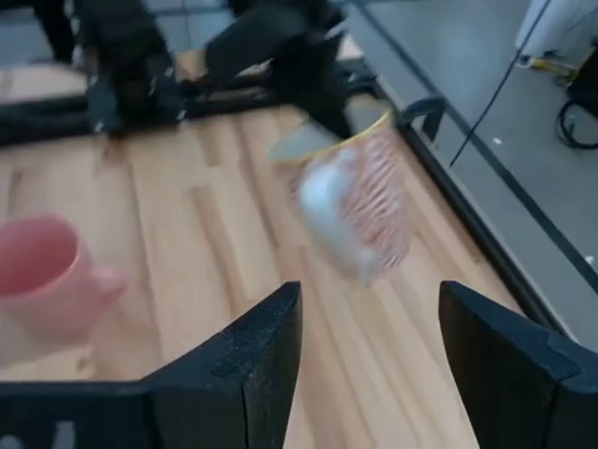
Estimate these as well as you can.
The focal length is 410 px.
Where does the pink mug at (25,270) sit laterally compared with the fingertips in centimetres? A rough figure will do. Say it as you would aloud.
left: thirty centimetres
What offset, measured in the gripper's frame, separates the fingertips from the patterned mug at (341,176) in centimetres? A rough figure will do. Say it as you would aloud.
left: one centimetre; up: zero centimetres; forward: thirteen centimetres
